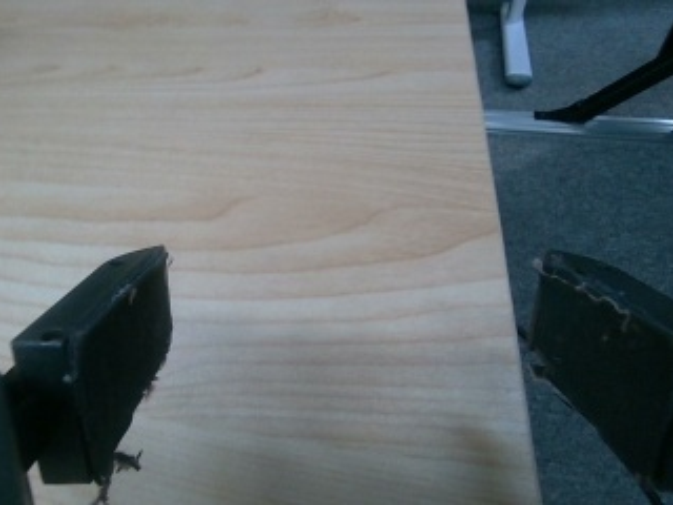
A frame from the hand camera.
1. Given the spot at [526, 133] and the spot at [49, 158], return the one closer to the camera.
spot at [49, 158]
2. Please compute the straight-line distance between the spot at [223, 110] and the spot at [524, 419]. (in centimeters) Leave out the unit.
17.5
3. The spot at [30, 293] is less than 10 cm from camera, true?
No
4. Assess if the spot at [352, 388] is at a larger distance from the camera than the spot at [223, 110].
No
5. Which is nearest the camera out of the spot at [524, 419] and the spot at [402, 293]?
spot at [524, 419]
6. What's the spatial distance between the spot at [402, 293] and the spot at [352, 388] in centimeters? Leave out the unit.
3.5
